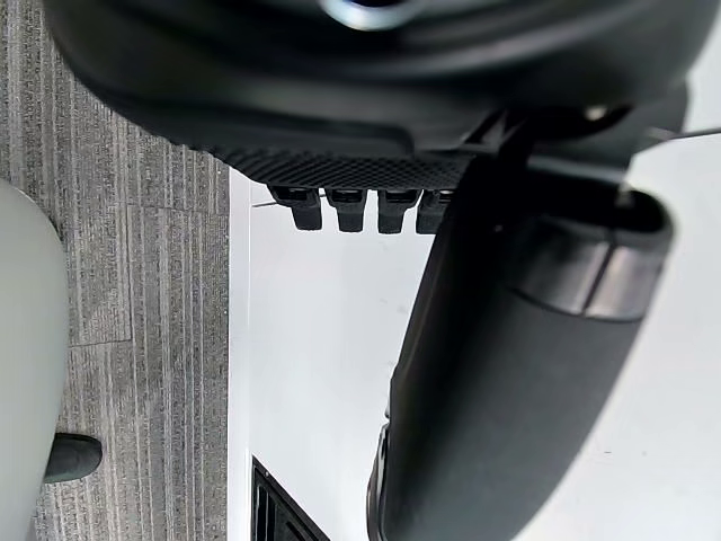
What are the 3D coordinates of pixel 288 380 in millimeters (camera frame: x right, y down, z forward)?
(-121, 123, 462)

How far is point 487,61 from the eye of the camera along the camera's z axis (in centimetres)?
3.7

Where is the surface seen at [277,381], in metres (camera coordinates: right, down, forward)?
(-0.144, 0.131, 0.487)

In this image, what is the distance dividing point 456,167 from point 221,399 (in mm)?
692

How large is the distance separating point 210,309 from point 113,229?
188mm

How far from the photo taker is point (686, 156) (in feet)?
0.52

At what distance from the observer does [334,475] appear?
1.281 ft

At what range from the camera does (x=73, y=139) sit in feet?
1.46

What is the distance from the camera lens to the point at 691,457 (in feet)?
0.53

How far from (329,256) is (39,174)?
0.41m

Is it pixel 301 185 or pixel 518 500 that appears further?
pixel 301 185

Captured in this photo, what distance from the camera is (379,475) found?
0.217 ft

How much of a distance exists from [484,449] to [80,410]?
659mm

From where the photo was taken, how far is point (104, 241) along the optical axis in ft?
1.60

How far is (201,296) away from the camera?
23.10 inches

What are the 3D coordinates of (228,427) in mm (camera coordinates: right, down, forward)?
(-288, 264, 651)

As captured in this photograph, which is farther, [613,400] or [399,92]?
[613,400]

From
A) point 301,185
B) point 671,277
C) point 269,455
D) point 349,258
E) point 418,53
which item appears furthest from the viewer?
point 269,455

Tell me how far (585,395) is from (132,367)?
0.65m

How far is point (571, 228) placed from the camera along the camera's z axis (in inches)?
1.40

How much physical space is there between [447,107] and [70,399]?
2.171 ft

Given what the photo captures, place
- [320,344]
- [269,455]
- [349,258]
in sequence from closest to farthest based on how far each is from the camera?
[349,258] → [320,344] → [269,455]

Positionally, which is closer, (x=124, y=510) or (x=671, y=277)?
(x=671, y=277)
